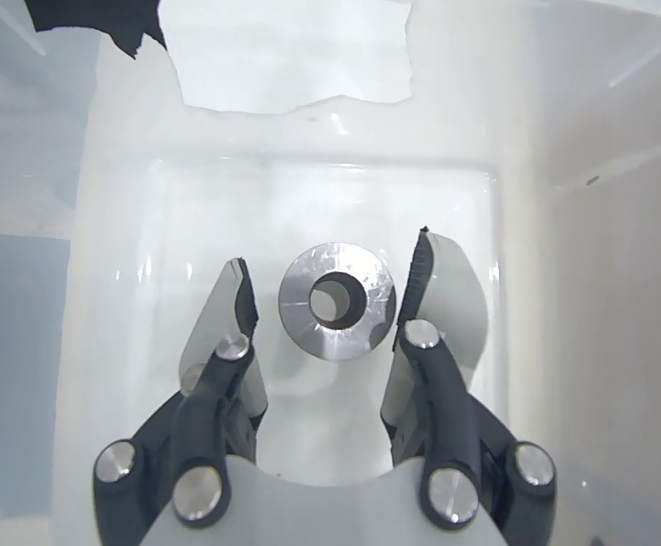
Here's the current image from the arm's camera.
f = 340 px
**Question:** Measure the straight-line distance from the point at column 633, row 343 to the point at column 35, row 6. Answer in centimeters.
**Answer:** Between the point at column 633, row 343 and the point at column 35, row 6, the distance is 19.5 cm.

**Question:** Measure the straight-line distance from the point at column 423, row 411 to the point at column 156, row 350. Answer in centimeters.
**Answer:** Between the point at column 423, row 411 and the point at column 156, row 350, the distance is 12.7 cm.

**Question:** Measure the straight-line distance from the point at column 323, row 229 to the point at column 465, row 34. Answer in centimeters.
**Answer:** Between the point at column 323, row 229 and the point at column 465, row 34, the distance is 9.6 cm.

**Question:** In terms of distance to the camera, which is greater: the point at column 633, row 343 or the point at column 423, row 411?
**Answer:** In terms of distance to the camera, between the point at column 633, row 343 and the point at column 423, row 411 the larger belongs to the point at column 633, row 343.

